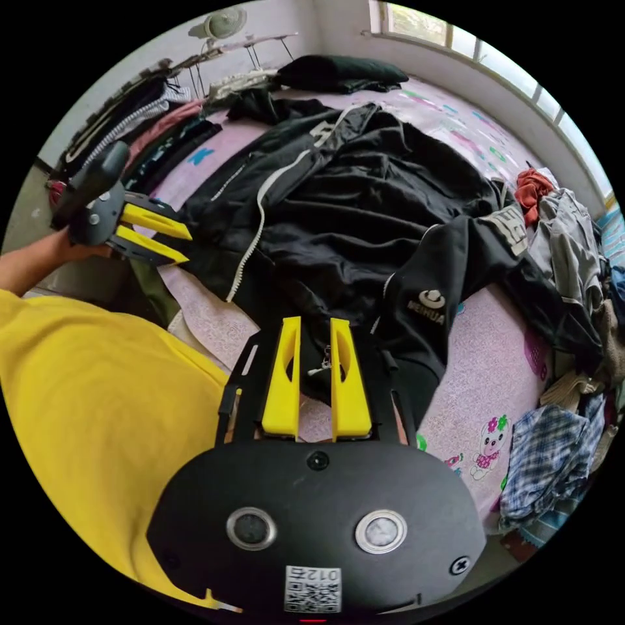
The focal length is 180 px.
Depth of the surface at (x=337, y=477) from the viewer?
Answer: 3.9 cm
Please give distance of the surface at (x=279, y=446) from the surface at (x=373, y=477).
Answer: 2.9 cm
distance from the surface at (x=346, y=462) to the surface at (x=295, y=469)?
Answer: 1.5 cm
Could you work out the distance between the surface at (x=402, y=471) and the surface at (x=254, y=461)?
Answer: 4.4 cm
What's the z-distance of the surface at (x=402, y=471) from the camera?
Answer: 3.9 cm
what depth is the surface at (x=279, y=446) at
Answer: 4.7 cm
